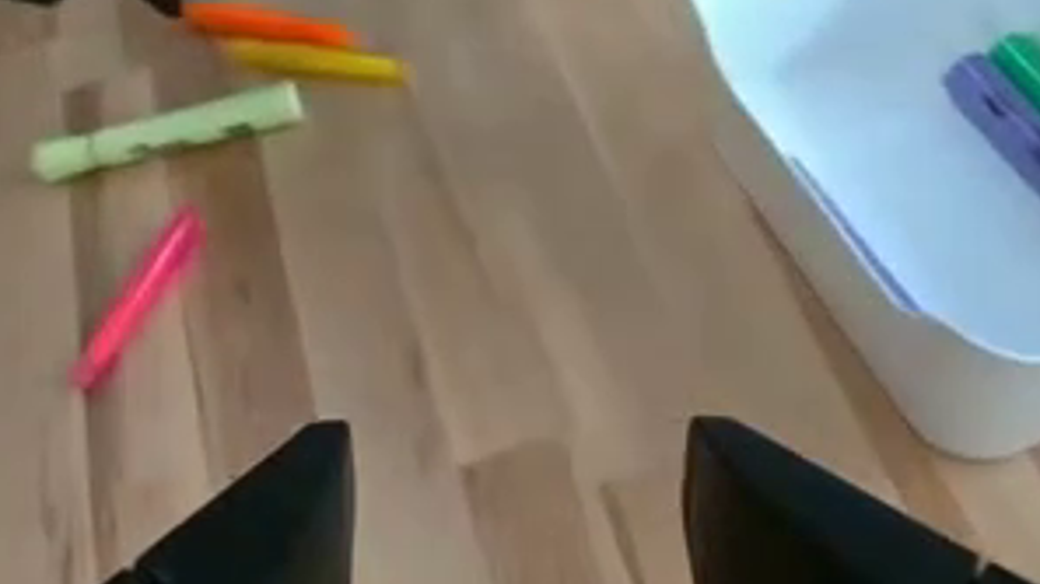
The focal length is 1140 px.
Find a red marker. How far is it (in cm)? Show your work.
Position in the image: (166, 264)
Edge pixels: (77, 381), (197, 218)
Apparent size = √((197 - 77)² + (381 - 218)²) = 202 px
Actual size ≈ 8.2 cm
Depth = focal length × actual size / apparent size = 1140 × 8.2 / 202 = 46.3 cm
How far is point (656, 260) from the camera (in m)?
0.429
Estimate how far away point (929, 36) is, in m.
0.450
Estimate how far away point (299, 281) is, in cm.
45.3
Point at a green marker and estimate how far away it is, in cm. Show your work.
Position in the image: (257, 110)
Edge pixels: (32, 167), (301, 100)
Apparent size = √((301 - 32)² + (167 - 100)²) = 277 px
Actual size ≈ 12.3 cm
Depth = focal length × actual size / apparent size = 1140 × 12.3 / 277 = 50.6 cm
